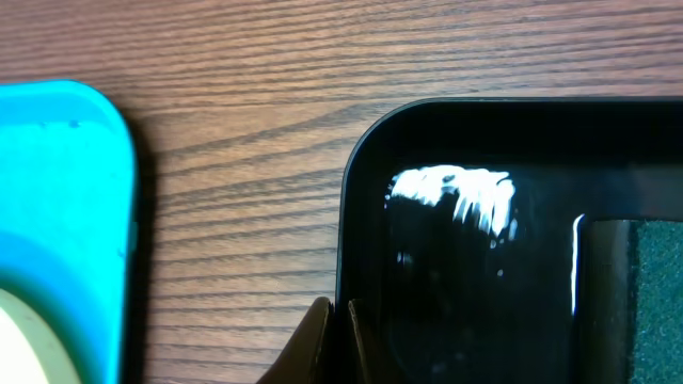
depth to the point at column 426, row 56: 138 millimeters.
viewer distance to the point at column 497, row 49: 133 millimeters.
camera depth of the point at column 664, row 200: 112 millimeters.
